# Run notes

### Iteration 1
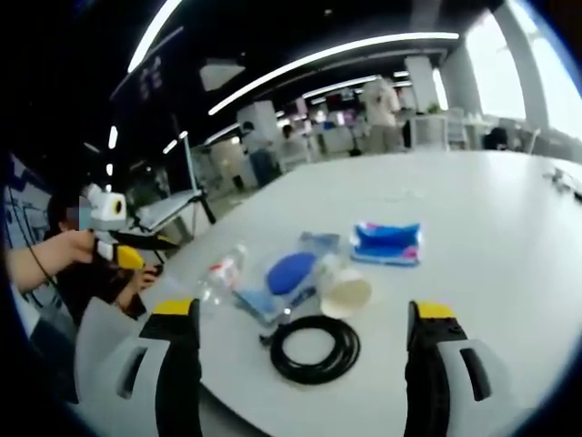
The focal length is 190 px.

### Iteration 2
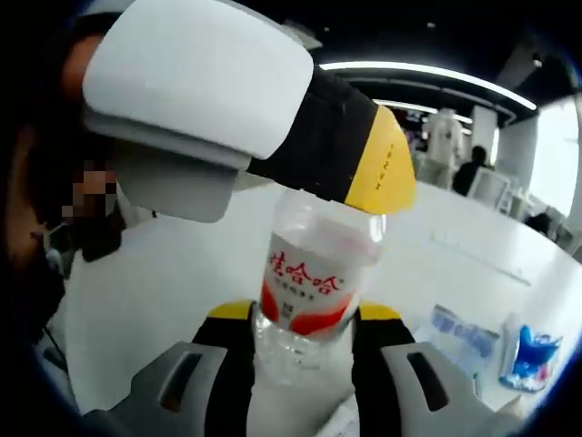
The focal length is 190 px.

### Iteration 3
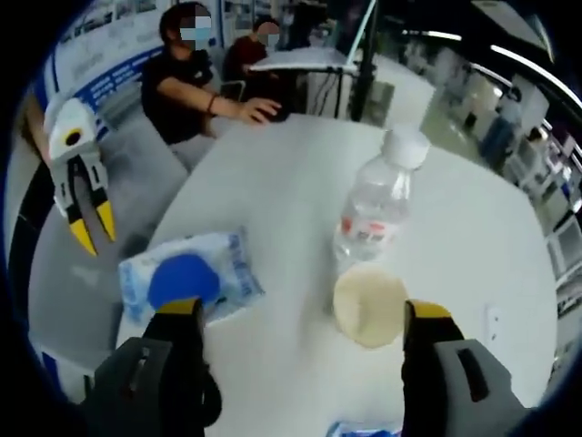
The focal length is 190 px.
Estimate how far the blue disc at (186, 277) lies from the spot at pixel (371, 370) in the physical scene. 0.25 m
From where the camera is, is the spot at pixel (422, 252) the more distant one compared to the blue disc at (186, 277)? yes
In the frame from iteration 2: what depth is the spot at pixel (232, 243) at 0.28 m
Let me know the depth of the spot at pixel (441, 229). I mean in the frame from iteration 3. 0.27 m
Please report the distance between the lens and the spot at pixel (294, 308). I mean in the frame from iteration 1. 0.28 m
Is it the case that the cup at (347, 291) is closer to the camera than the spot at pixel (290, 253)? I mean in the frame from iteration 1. yes
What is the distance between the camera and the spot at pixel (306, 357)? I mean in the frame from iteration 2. 0.09 m
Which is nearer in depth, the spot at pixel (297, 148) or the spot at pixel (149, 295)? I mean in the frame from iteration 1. the spot at pixel (149, 295)
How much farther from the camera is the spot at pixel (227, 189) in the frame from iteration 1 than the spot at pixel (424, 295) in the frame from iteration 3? 4.31 m
